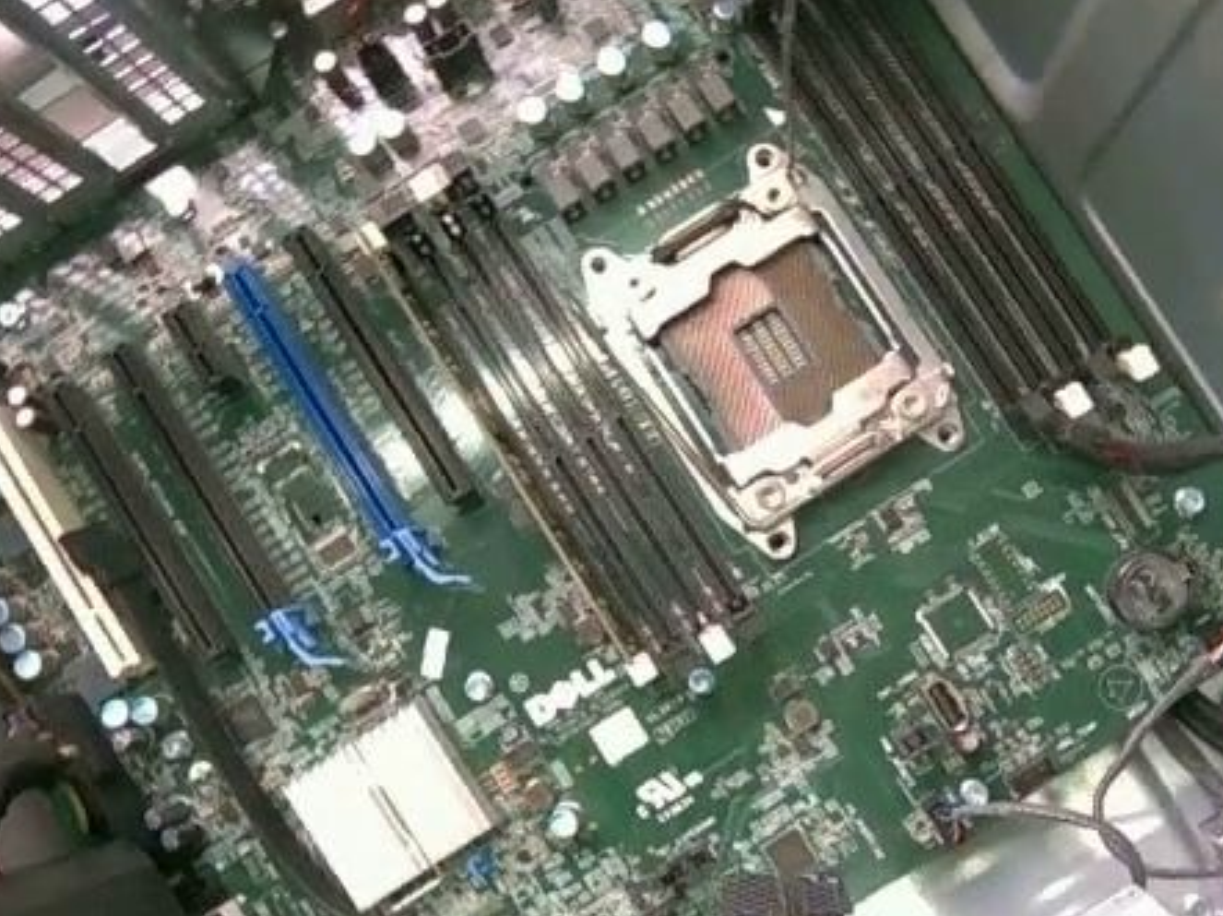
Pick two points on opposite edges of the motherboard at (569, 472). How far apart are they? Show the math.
Physical span ≈ 30.8 cm
Opposite edges: (128, 765), (1031, 168)
Span in the image = sqrt((1031 - 128)^2 + (765 - 168)^2) = 1083 px
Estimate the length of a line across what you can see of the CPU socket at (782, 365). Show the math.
Physical span ≈ 8.5 cm
Opposite edges: (690, 222), (854, 475)
Span in the image = sqrt((854 - 690)^2 + (475 - 222)^2) = 302 px
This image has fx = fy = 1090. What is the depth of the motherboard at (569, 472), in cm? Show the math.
Depth = focal length * physical span / span in the image = 1090 * 30.8 / 1083 = 31.0 cm
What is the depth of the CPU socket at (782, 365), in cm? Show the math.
Depth = focal length * physical span / span in the image = 1090 * 8.5 / 302 = 30.7 cm
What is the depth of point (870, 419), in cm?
30.3
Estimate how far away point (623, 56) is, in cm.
30.6
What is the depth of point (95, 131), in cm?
28.9
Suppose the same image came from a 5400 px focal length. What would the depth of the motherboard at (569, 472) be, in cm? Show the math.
Depth = focal length * physical span / span in the image = 5400 * 30.8 / 1083 = 153.6 cm
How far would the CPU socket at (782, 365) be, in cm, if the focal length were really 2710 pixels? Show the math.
Depth = focal length * physical span / span in the image = 2710 * 8.5 / 302 = 76.3 cm
